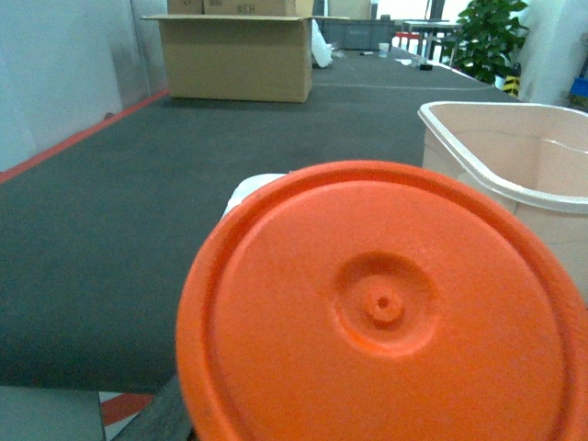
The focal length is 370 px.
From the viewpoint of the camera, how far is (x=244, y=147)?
838 mm

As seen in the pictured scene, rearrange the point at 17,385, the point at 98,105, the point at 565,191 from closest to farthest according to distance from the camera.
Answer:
1. the point at 17,385
2. the point at 565,191
3. the point at 98,105

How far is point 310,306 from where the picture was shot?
7.2 centimetres

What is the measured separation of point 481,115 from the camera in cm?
55.8

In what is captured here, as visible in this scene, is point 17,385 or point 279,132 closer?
point 17,385

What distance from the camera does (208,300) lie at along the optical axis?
72 millimetres

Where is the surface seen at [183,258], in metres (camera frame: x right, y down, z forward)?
(-0.147, 0.038, 0.467)

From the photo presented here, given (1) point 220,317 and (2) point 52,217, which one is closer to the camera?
(1) point 220,317

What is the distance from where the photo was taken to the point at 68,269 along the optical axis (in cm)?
44.3

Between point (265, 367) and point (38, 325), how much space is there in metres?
0.41

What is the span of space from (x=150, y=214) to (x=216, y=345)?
0.54 meters

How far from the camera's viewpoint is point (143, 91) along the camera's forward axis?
1276 mm

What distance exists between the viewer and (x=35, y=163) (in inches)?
29.67

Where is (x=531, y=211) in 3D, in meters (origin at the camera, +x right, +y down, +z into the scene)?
(0.191, -0.014, 0.303)

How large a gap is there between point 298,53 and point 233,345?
1210 millimetres

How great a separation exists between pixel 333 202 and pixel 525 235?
39 mm

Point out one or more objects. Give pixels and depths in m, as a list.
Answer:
- capacitor (386, 313): 0.071 m

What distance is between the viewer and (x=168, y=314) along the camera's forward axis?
0.39m
